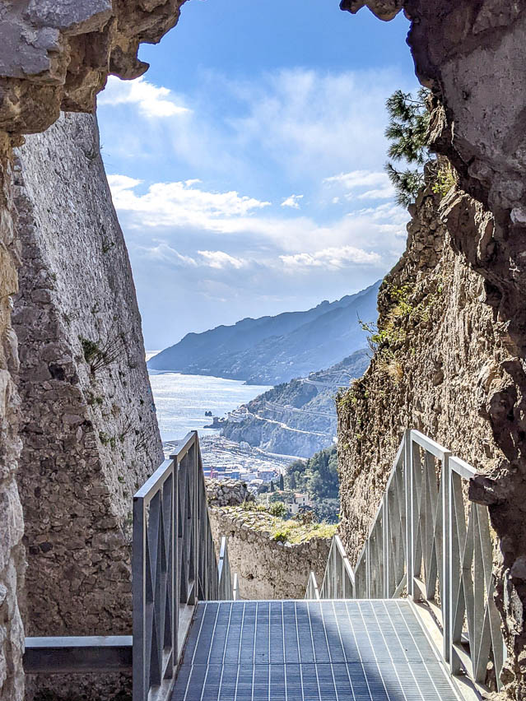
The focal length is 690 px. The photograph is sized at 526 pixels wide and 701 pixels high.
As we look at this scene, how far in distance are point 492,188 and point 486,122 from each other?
0.18 metres

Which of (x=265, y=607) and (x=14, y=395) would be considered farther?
(x=265, y=607)

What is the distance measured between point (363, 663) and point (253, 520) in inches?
337

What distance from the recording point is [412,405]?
4663mm

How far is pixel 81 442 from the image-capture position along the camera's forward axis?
480 cm

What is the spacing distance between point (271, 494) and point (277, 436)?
16.3 ft

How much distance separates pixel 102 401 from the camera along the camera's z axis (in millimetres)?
5290

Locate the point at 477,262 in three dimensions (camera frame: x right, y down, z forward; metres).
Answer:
(0.63, -0.26, 2.02)

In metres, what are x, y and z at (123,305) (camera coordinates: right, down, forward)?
(-1.41, -0.45, 7.00)

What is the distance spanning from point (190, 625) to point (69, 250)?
3.12m

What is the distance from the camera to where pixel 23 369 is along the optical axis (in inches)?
186

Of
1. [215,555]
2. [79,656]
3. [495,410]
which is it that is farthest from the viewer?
[215,555]

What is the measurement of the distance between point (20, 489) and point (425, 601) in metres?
2.83

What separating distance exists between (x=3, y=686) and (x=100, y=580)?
325 cm

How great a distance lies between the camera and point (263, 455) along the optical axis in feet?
76.4

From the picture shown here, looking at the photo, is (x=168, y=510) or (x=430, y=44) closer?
(x=430, y=44)

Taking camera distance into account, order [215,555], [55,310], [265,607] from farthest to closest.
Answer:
1. [215,555]
2. [55,310]
3. [265,607]

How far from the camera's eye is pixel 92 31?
1.88 metres

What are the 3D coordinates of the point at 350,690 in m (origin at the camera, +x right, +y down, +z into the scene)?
(0.36, 1.40, 2.81)

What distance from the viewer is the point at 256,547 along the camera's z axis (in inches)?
433

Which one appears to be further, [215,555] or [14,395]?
[215,555]

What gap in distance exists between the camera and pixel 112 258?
6.99m

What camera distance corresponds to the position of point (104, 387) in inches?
214
